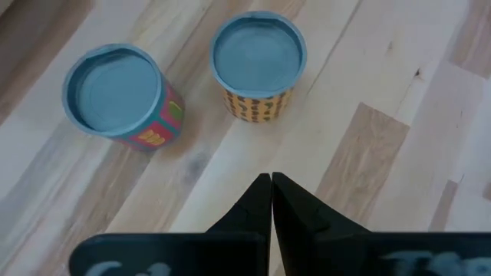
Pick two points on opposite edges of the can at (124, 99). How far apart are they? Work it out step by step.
Physical size ~ 6.3 cm
Edge pixels: (112, 139), (140, 50)
Apparent size = sqrt((140 - 112)**2 + (139 - 50)**2) = 93 px
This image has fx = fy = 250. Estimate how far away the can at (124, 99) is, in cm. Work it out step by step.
Depth = focal length * physical size / apparent size = 250 * 6.3 / 93 = 16.9 cm
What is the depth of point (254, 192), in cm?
8.4
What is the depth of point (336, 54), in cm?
22.5
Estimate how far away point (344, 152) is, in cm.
20.6
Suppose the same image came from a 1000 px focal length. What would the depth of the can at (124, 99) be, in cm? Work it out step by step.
Depth = focal length * physical size / apparent size = 1000 * 6.3 / 93 = 67.7 cm
